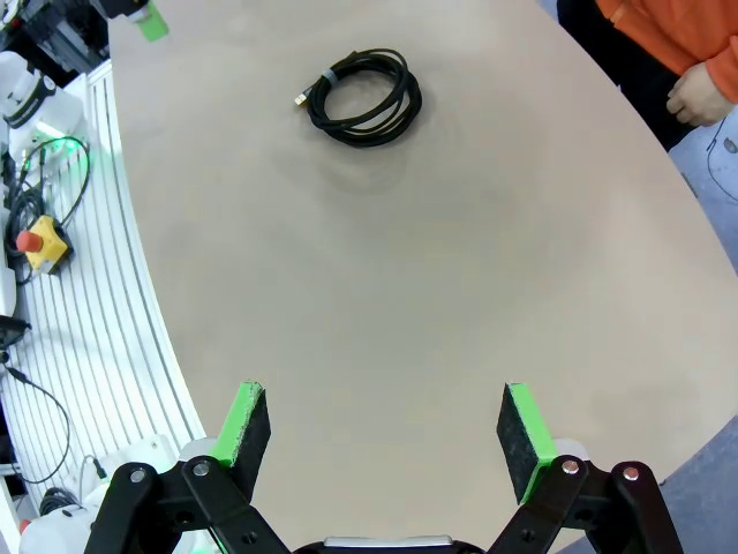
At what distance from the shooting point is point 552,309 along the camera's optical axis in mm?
374

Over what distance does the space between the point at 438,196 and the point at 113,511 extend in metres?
0.39

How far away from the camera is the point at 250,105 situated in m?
0.46

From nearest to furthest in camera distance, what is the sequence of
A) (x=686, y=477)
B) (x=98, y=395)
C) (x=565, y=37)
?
(x=565, y=37)
(x=98, y=395)
(x=686, y=477)

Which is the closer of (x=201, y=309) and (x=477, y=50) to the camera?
(x=201, y=309)

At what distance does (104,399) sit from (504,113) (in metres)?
0.70

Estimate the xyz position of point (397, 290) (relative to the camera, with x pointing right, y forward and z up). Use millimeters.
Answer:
(25, 395, -4)

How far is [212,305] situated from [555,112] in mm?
431

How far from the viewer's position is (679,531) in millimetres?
987

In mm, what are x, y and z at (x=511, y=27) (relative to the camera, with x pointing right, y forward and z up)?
(181, 447, 333)

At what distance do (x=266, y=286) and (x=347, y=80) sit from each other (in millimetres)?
258

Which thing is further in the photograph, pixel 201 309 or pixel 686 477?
pixel 686 477

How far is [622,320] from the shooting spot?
0.36 m

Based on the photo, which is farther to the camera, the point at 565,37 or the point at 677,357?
the point at 565,37

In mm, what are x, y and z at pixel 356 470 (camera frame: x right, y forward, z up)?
(-13, 365, -172)

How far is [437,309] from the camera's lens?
1.270ft

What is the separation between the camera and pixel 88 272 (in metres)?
0.62

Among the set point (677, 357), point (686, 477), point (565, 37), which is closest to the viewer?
point (677, 357)

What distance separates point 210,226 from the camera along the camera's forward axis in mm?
435

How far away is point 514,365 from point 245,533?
337mm

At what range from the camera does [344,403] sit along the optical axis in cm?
38.0

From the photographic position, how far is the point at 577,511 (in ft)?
0.29

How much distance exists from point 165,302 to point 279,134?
228 mm
